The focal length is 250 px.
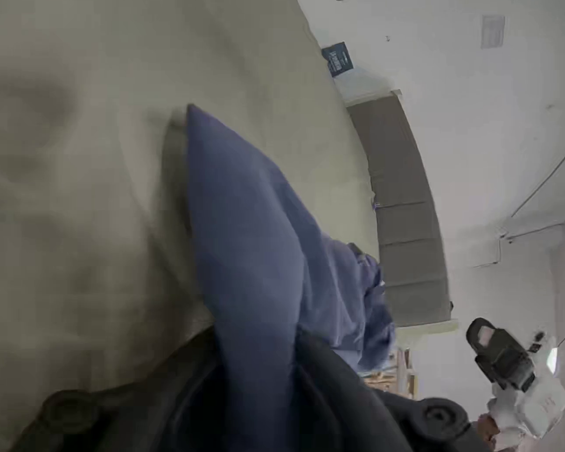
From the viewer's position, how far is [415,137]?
1.558 metres

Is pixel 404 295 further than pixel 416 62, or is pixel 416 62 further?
pixel 416 62

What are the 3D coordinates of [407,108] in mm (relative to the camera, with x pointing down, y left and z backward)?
(-717, -799, -1317)

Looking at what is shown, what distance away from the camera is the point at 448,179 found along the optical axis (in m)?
1.981

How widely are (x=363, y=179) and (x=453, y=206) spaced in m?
2.235

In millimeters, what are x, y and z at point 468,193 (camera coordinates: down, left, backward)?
(-309, -2011, -2190)

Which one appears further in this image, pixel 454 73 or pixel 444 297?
pixel 454 73

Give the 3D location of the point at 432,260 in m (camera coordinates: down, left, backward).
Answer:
(0.138, -0.581, -0.853)

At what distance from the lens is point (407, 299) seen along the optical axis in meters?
0.841

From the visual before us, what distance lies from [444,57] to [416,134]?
657 millimetres

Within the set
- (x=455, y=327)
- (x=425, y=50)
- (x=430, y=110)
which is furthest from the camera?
(x=430, y=110)

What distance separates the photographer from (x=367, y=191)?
90.0cm

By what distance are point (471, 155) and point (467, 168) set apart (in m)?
0.217

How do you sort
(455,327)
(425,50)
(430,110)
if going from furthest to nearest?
(430,110), (425,50), (455,327)

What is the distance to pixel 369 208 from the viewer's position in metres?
0.875

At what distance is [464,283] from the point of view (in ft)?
10.903

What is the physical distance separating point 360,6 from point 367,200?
2.771 feet

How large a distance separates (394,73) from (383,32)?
10.54 inches

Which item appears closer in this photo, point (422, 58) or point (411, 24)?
point (411, 24)

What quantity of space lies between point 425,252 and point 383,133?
592 mm

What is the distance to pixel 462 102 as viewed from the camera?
1199mm

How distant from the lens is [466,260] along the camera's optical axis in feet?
11.141

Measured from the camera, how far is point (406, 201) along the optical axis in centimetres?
95.6
